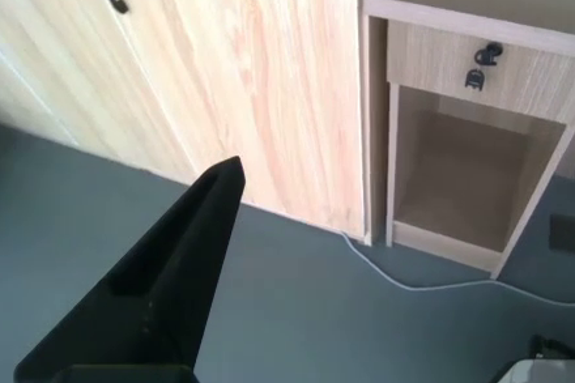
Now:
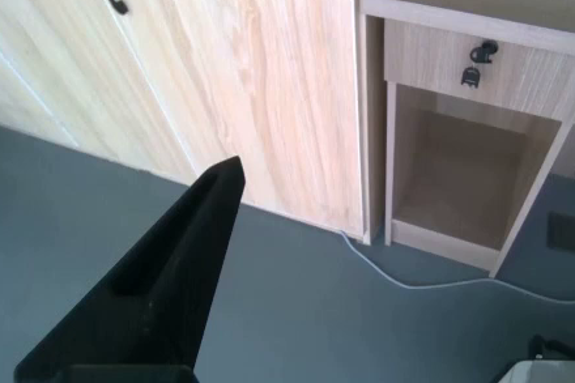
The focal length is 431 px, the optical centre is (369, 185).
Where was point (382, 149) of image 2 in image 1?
[384, 150]
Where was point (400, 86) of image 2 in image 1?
[403, 88]
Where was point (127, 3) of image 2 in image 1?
[127, 2]
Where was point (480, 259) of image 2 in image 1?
[481, 261]
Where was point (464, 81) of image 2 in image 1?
[468, 83]
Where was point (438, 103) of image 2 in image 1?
[441, 105]
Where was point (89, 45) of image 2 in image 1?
[89, 44]
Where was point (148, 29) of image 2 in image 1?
[148, 28]
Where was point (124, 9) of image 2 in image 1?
[125, 8]
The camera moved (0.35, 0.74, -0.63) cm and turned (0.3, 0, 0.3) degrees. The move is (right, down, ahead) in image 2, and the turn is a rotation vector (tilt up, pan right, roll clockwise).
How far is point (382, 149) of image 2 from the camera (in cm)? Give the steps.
In image 1: (384, 150)
Lens distortion: small
Without the rotation = (384, 150) rotated by (-0.3, 0, -0.3) degrees = (384, 152)
Disparity in y = 152 - 149 = 3 px, too small to triangulate
Estimated depth: about 90.0 cm
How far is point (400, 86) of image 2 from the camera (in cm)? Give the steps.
In image 1: (403, 88)
Lens distortion: small
Without the rotation = (403, 88) rotated by (-0.3, 0, -0.3) degrees = (402, 90)
Disparity in y = 90 - 86 = 4 px, too small to triangulate
Estimated depth: about 74.0 cm
